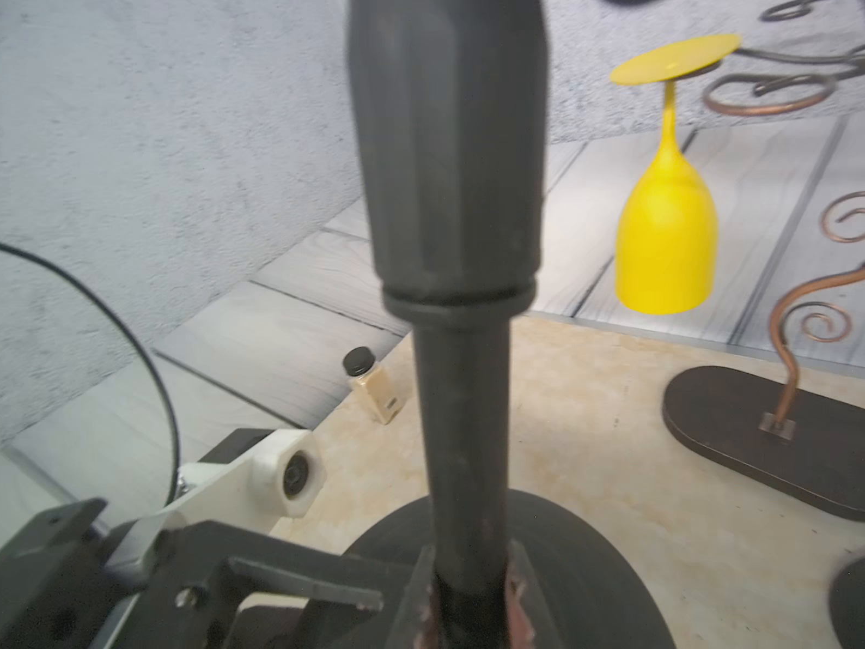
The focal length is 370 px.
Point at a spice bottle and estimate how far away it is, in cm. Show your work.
Pixel: (370, 382)
Endpoints: (350, 351), (391, 418)
Size in the image = sqrt((391 - 350)^2 + (418 - 351)^2) = 79 px
Real size: about 10.9 cm
Depth = focal length * real size / size in the image = 370 * 10.9 / 79 = 51.1 cm
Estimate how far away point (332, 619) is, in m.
0.105
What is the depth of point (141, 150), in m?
0.366
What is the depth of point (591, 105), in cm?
44.3
